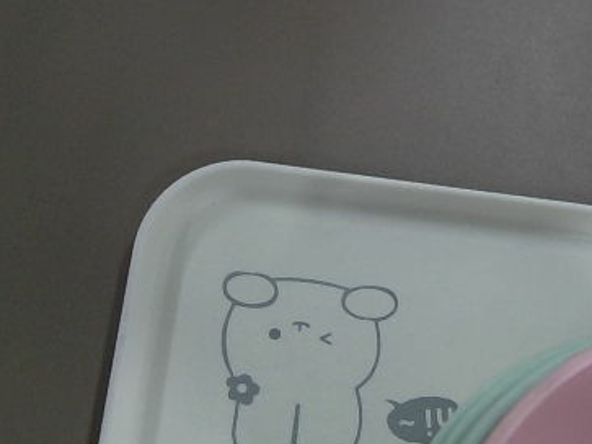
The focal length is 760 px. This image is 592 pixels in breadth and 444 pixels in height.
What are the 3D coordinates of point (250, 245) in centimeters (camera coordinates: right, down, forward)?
(-1.5, 0.8, 26.3)

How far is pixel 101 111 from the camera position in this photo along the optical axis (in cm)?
27.6

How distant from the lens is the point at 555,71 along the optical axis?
28.7 cm

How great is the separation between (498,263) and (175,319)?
11.3 centimetres

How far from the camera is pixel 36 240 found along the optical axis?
26.4 centimetres

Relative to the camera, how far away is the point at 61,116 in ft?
0.901

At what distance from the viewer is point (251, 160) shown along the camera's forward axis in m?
0.273

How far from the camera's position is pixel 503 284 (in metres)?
0.263

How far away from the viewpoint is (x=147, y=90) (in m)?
0.278

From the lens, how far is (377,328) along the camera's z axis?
0.845 feet

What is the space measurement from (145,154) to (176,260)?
4.0 cm

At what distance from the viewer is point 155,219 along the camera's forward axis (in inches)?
10.19

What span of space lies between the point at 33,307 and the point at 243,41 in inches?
4.67

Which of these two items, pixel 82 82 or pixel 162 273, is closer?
pixel 162 273

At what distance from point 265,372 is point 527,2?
6.89 inches

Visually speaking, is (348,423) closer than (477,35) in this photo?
Yes

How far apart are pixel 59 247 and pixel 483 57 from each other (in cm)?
16.8

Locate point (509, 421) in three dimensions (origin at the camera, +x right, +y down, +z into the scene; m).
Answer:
(0.052, 0.049, 0.181)

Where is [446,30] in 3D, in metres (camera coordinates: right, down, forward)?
(0.058, -0.074, 0.289)

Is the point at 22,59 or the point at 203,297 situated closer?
the point at 203,297
